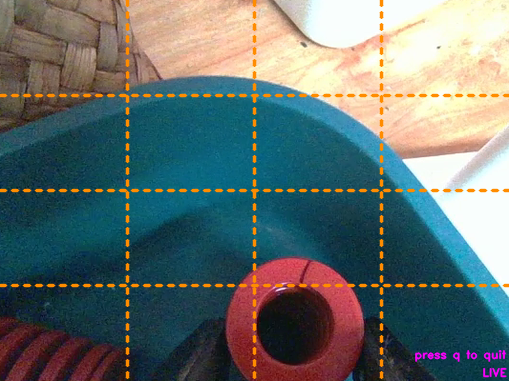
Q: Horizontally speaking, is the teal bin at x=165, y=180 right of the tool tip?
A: no
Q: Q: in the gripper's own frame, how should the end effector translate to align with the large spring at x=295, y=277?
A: For a straight-on approach to the large spring at x=295, y=277, shift the end effector 0.1 centimeters to the right and 2.0 centimeters up.
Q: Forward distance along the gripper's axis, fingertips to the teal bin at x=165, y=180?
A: The gripper's remaining advance to be level with the teal bin at x=165, y=180 is 2.5 centimeters.
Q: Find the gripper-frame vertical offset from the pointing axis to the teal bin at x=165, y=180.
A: The tool-frame vertical offset from the gripper line to the teal bin at x=165, y=180 comes out to 3.2 centimeters up.
